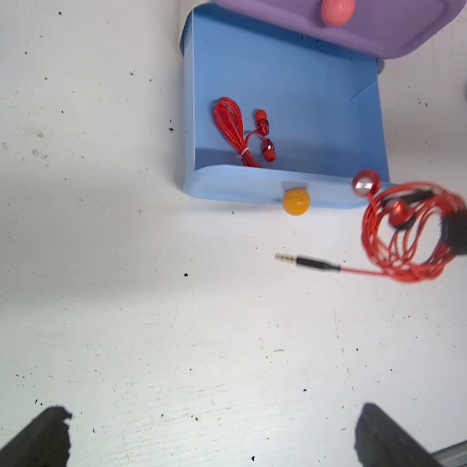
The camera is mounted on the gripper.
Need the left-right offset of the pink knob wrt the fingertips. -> 3.6 inches right
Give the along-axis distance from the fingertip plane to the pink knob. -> about 8.6 inches
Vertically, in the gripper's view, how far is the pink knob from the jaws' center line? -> 4.9 inches up
